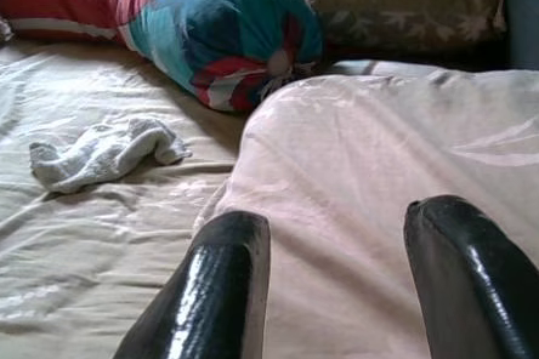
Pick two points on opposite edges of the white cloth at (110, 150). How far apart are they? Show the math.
True size ≈ 18.0 cm
Edges: (33, 173), (174, 132)
Apparent size = √((174 − 33)² + (173 − 132)²) = 147 px
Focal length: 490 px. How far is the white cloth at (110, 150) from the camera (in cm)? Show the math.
Depth = focal length × true size ÷ apparent size = 490 × 18.0 ÷ 147 = 60.0 cm
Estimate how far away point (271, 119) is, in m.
0.51
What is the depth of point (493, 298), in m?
0.07
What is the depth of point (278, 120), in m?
0.50
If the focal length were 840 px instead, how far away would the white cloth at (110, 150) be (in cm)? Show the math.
Depth = focal length × true size ÷ apparent size = 840 × 18.0 ÷ 147 = 102.9 cm
